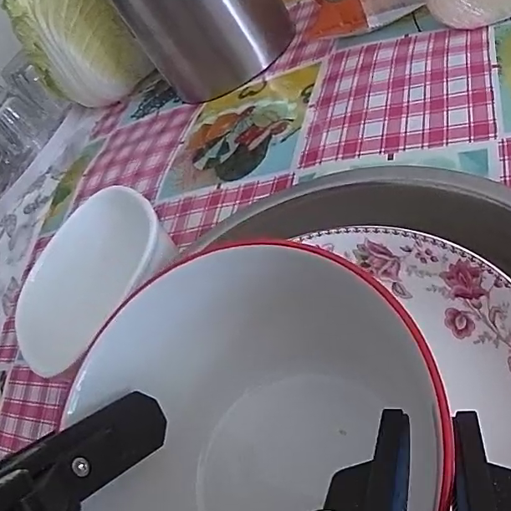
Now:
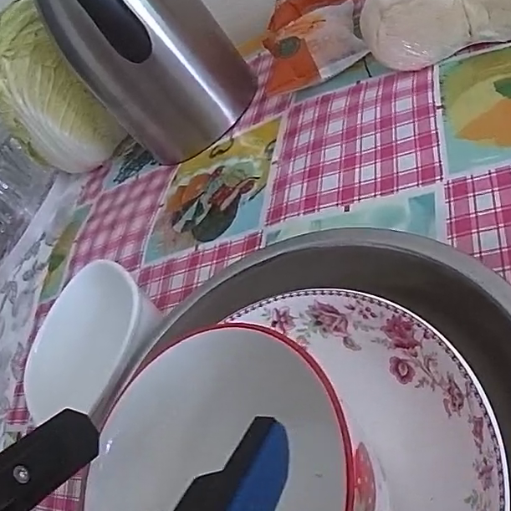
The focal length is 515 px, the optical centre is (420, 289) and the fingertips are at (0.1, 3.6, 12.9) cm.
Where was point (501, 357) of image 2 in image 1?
out of view
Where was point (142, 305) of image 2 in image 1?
[159, 237]
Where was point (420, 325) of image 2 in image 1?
[491, 272]
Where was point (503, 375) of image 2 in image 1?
out of view
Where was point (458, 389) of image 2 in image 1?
out of view
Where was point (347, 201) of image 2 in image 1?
[391, 149]
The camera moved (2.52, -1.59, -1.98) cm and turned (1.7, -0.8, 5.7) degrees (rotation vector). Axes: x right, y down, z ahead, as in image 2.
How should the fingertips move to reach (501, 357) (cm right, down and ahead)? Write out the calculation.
Match in image 1: out of view, so can't triangulate
Estimated depth: about 17.1 cm
Right of the camera = (x - centre x) * depth / focal length = (501 - 420) * 17.1 / 515 = 2.7 cm
Down from the camera = (y - centre y) * depth / focal length = (357 - 289) * 17.1 / 515 = 2.3 cm
From the fingertips = (right, down, depth) - fingertips = (2.7, 2.3, 17.1) - (0.1, 3.6, 12.9) = (2.6, -1.3, 4.2) cm
Between the fingers? no
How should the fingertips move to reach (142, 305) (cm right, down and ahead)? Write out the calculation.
Match in image 1: (159, 237)
Lens distortion: too large to triangulate
Estimated depth: about 25.1 cm
Right of the camera: about -15.1 cm
Down from the camera: about 0.9 cm
From the fingertips = (right, down, depth) - fingertips = (-15.1, 0.9, 25.1) - (0.1, 3.6, 12.9) = (-15.2, -2.7, 12.2) cm
Between the fingers? no
